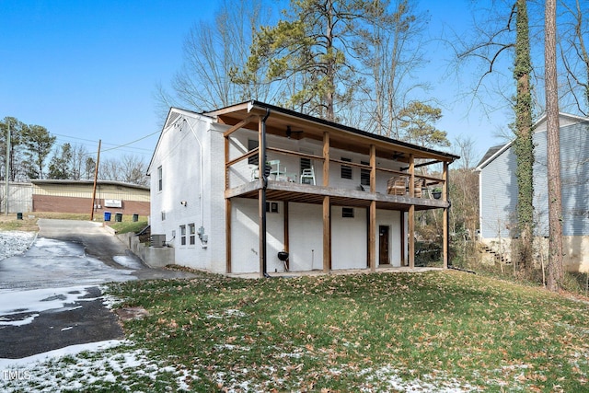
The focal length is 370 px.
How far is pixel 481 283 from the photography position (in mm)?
12102

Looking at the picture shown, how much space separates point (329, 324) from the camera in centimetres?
632

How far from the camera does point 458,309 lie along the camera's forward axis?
784 cm

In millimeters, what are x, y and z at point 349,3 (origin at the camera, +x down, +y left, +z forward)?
(-10206, -2892, 19500)

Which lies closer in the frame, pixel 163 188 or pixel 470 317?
pixel 470 317

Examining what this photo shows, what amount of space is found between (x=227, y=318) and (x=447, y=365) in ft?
11.5

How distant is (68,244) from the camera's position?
18984mm

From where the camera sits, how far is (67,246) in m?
18.5

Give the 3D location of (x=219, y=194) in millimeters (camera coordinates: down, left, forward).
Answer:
(-62, 2522, 12414)

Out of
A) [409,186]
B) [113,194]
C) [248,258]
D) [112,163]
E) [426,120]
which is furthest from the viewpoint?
[112,163]

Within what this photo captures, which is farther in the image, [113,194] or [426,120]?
[113,194]

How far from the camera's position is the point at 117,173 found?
50.5 metres

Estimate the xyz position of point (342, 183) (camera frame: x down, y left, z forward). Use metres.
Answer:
(-0.55, -2.06, 15.73)

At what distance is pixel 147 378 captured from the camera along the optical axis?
386 centimetres

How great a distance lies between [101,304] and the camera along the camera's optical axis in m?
7.23

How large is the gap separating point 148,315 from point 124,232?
17587 mm

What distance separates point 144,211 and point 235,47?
19360 mm

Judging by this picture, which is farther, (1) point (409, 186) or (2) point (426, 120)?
(2) point (426, 120)

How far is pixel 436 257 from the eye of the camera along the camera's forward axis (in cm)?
2069

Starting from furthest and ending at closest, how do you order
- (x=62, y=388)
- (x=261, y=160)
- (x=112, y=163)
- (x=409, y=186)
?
(x=112, y=163), (x=409, y=186), (x=261, y=160), (x=62, y=388)

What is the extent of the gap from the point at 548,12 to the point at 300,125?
9.38m

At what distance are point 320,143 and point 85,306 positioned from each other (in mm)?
10129

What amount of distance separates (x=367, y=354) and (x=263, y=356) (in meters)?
1.48
